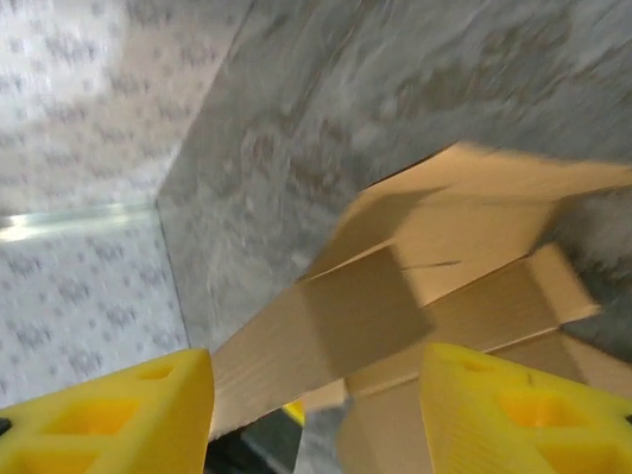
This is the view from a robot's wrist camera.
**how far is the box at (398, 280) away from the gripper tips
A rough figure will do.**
8 centimeters.

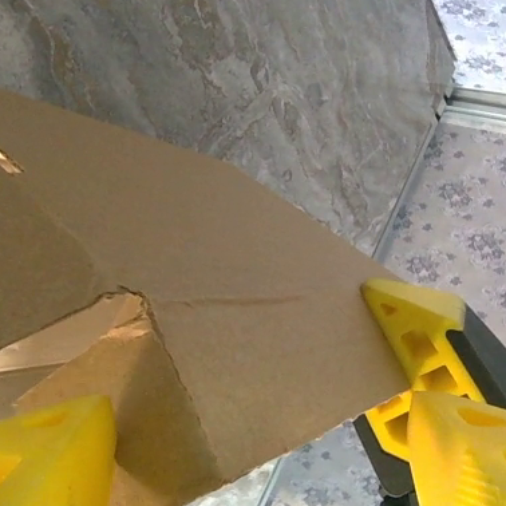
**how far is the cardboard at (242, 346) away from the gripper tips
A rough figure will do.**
2 centimeters.

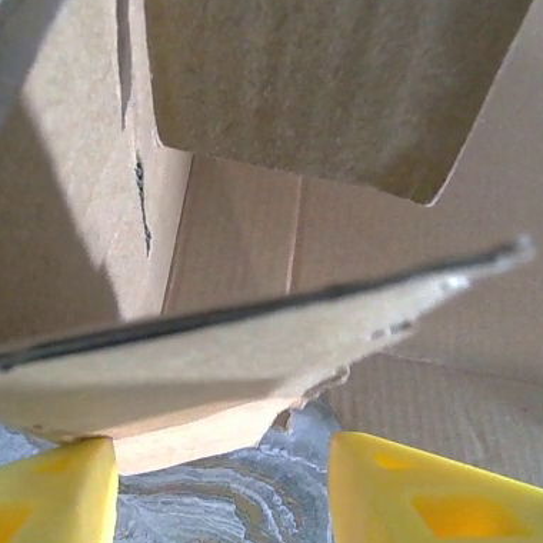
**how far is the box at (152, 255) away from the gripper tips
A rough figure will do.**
8 centimeters.

